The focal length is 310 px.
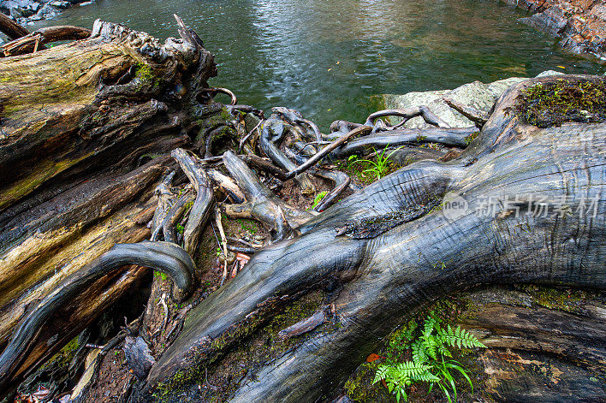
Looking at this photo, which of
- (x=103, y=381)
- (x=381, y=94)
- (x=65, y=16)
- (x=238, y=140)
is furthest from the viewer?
(x=65, y=16)

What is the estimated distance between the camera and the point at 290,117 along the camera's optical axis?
17.4 ft

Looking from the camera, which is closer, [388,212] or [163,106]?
[388,212]

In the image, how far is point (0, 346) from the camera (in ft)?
7.63

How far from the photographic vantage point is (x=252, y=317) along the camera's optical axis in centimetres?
192

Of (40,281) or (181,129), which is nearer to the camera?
(40,281)

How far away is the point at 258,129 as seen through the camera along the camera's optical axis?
15.9 feet

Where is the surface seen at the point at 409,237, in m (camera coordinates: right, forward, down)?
(0.66, 1.95, 0.22)

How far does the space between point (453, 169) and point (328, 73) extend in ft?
27.4

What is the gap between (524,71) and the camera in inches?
363

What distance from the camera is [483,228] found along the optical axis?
1.87 metres

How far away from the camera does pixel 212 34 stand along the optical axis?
525 inches

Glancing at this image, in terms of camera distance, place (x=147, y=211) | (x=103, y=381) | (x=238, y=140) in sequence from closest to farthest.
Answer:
(x=103, y=381)
(x=147, y=211)
(x=238, y=140)

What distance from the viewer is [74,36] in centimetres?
561

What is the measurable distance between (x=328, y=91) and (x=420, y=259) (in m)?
7.74

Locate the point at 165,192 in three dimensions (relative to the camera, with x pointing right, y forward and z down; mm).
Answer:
(-1511, 3332, -93)

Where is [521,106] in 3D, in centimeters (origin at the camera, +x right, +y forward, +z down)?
(153, 224, -66)

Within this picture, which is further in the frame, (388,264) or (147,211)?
(147,211)

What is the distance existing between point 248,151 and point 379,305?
123 inches

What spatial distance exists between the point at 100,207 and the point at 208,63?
328cm

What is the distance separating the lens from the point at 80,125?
3.25 m

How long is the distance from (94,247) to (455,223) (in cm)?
310

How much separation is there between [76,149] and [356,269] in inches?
126
